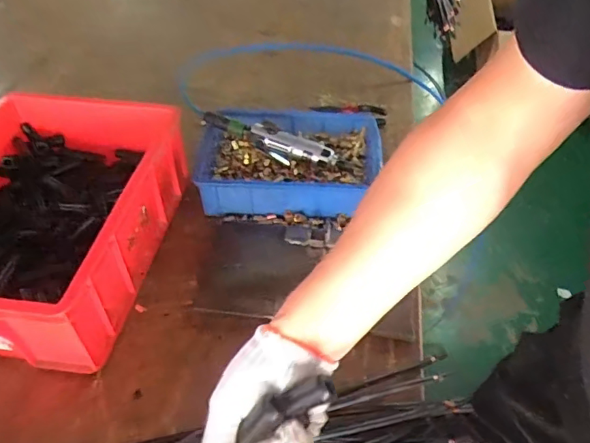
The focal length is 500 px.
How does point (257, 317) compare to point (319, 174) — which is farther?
point (319, 174)

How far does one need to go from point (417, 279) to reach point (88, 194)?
0.581m

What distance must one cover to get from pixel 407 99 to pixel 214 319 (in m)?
0.650

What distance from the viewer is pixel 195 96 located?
1128 mm

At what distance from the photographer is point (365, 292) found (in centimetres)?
41.4

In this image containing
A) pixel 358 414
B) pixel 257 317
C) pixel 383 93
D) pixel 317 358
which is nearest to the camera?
pixel 317 358

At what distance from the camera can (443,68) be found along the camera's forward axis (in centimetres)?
242.3

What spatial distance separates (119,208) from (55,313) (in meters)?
0.157

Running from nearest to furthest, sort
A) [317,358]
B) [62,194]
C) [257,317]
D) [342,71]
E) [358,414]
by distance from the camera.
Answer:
[317,358], [358,414], [257,317], [62,194], [342,71]

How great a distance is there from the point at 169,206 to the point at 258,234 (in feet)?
0.632

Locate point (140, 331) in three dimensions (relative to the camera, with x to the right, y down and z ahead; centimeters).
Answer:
(-21.1, 15.0, 68.7)

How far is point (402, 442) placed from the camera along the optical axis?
1.840 feet

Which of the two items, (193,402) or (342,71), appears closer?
(193,402)

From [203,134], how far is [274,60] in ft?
1.155

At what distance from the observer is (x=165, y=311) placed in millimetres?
707

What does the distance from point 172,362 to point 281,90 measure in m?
0.767

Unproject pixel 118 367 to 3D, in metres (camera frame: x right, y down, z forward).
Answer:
(-0.227, 0.188, 0.648)

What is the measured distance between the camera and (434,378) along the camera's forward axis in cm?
59.2

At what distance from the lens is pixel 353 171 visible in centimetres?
85.3

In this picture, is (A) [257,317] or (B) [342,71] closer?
(A) [257,317]

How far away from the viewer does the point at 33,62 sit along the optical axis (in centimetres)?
127.3

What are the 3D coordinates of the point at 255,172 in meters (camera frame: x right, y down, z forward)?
(-0.068, -0.085, 0.878)

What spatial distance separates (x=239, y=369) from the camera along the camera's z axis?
1.346 feet
